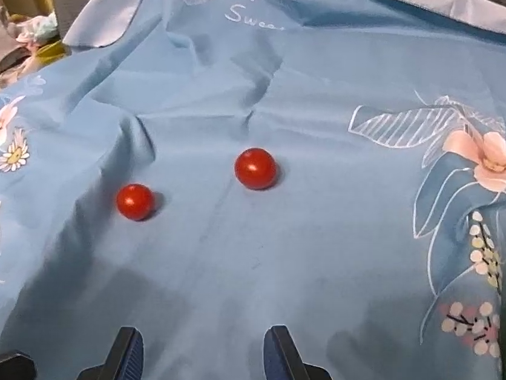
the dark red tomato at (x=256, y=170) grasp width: 3.2 cm
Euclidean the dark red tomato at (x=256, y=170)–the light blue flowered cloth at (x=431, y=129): 14.5 cm
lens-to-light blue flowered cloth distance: 24.2 cm
